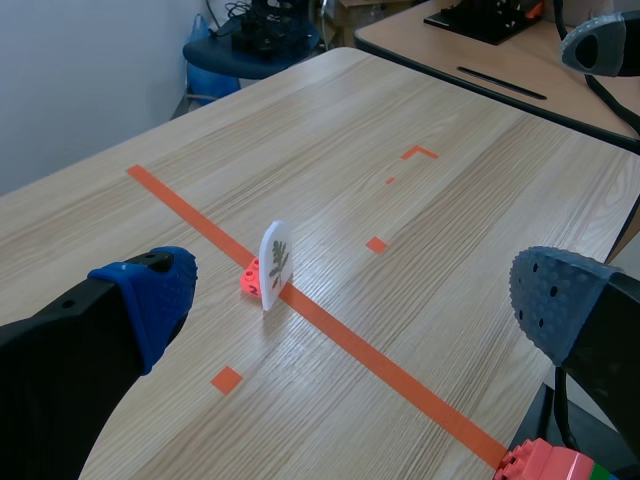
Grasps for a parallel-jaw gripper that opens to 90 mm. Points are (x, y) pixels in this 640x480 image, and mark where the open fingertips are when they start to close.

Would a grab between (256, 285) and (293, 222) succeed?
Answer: Yes

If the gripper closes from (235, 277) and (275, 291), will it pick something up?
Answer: No

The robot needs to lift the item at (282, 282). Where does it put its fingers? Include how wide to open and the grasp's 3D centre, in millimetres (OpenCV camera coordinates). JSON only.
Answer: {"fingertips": [[242, 252], [307, 250]], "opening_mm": 58, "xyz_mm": [-44, 3, 354]}

